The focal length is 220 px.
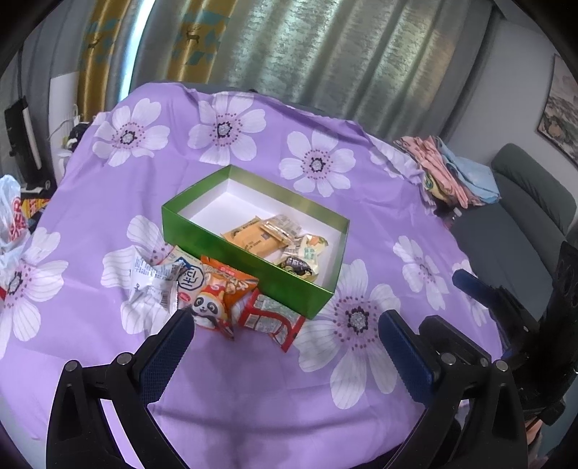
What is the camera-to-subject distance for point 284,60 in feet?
2.463

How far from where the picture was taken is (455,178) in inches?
26.20

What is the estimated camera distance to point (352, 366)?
0.269m

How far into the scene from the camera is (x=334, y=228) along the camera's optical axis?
435 millimetres

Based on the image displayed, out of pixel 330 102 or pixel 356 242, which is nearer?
pixel 356 242

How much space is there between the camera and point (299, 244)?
372 mm

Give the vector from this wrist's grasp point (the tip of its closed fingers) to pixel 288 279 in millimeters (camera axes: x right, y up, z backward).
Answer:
(2, -7, -145)

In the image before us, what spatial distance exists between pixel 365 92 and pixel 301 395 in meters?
1.282

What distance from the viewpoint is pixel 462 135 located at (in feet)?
3.259

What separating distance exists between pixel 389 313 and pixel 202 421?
8.46 inches

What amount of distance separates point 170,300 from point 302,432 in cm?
22.6

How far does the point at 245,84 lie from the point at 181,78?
0.982 feet

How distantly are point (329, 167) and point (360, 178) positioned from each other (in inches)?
4.27

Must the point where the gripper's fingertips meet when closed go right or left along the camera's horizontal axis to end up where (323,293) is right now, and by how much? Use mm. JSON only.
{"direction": "right", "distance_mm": 45}

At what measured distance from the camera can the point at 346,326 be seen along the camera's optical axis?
32.1 centimetres

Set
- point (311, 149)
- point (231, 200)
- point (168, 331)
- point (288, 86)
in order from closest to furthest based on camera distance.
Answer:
point (168, 331), point (231, 200), point (311, 149), point (288, 86)

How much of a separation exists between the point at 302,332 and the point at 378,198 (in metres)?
0.535

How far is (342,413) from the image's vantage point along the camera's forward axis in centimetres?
21.3

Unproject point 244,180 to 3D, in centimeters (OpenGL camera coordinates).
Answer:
(-8.9, 13.6, -43.9)

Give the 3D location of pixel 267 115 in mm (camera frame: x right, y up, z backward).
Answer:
(-56, 377, -561)

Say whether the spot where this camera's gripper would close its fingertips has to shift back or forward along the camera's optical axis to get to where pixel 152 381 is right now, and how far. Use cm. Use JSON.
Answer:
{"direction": "back", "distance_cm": 7.0}

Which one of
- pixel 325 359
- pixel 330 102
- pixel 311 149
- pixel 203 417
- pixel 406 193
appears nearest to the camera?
pixel 203 417

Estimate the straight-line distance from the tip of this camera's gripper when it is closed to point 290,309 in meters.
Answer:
0.182

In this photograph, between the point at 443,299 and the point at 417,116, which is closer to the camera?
the point at 443,299

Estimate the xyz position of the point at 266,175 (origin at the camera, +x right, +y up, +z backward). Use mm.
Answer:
(-56, 195, -594)

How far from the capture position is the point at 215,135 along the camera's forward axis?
21.20 inches
